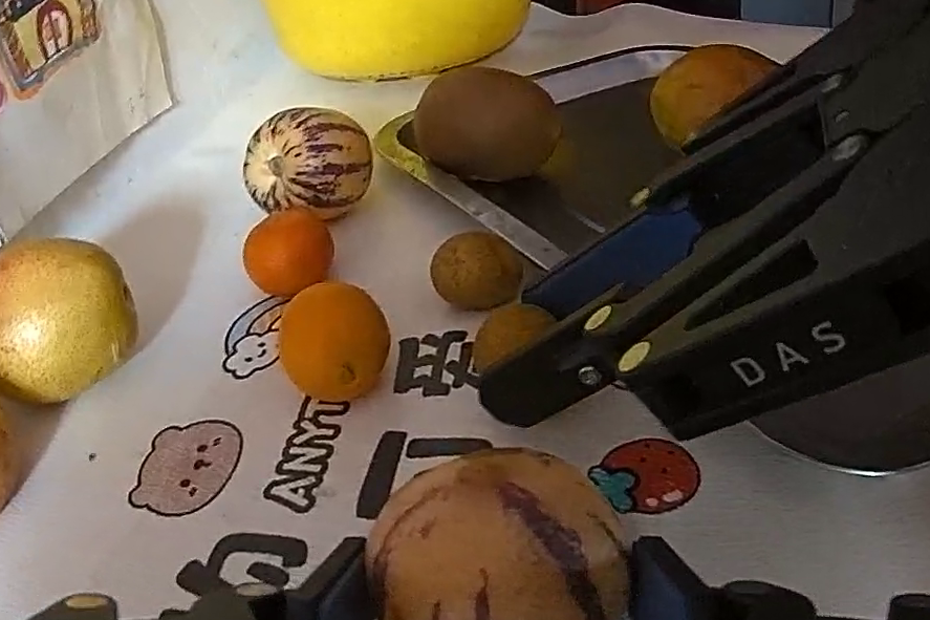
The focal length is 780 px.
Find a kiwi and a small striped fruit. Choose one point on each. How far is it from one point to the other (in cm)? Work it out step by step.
Kiwi: pixel (484, 124), depth ≈ 30.7 cm
Small striped fruit: pixel (496, 564), depth ≈ 12.6 cm
Offset in the image plane ≈ 13.2 cm
Depth offset = 30.7 - 12.6 = 18.1 cm
Distance = √(offset in the image plane² + depth offset²) = √(13.2² + 18.1²) = 22.4 cm
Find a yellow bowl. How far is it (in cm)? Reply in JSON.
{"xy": [432, 1], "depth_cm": 40.3}
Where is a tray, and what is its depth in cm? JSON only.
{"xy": [915, 413], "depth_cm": 18.7}
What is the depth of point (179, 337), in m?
0.260
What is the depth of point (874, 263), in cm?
10.1
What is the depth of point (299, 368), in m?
0.211
